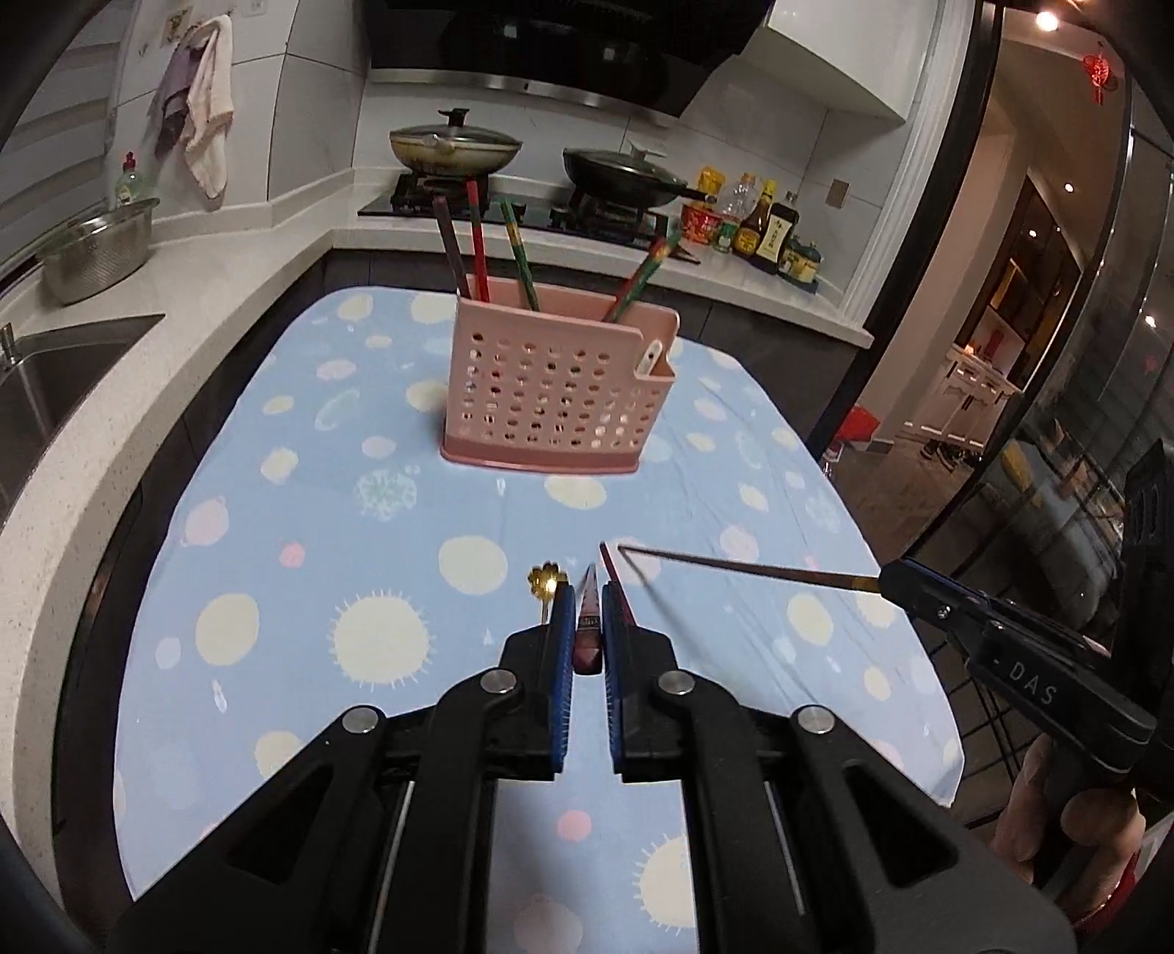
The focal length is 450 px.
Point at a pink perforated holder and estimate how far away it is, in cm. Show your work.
Location: (548, 392)
Endpoints: (450, 367), (668, 391)
Apparent size = √((668 − 450)² + (391 − 367)²) = 219 px
Actual size ≈ 17.9 cm
Depth = focal length × actual size ÷ apparent size = 450 × 17.9 ÷ 219 = 36.8 cm
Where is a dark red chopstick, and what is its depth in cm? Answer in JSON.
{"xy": [470, 187], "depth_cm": 29.1}
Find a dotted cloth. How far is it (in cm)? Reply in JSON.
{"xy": [332, 568], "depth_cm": 26.9}
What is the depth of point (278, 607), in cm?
23.4
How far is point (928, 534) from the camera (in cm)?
88.7
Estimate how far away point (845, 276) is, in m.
1.096
